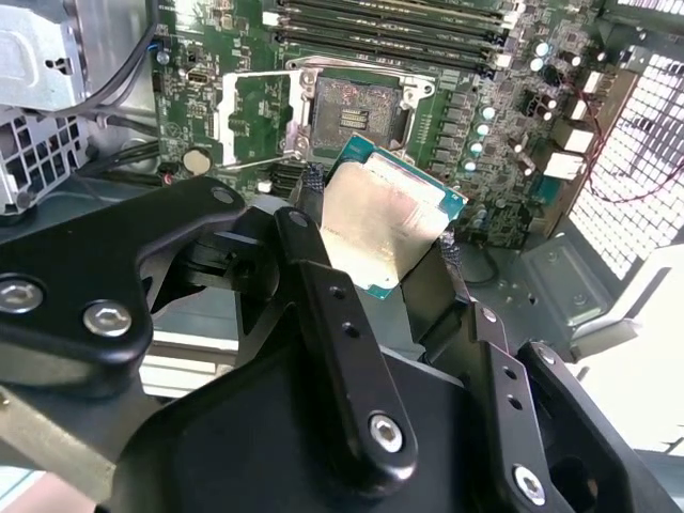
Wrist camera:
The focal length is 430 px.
Seen from the camera, point [512, 158] lies at a depth of 32 cm.
From the lens, the cpu at [398, 229] is about 15 cm away.
Between point [316, 51] and point [342, 369], the one that comes first in depth is point [342, 369].
The photo places point [495, 449] at a depth of 7 cm.
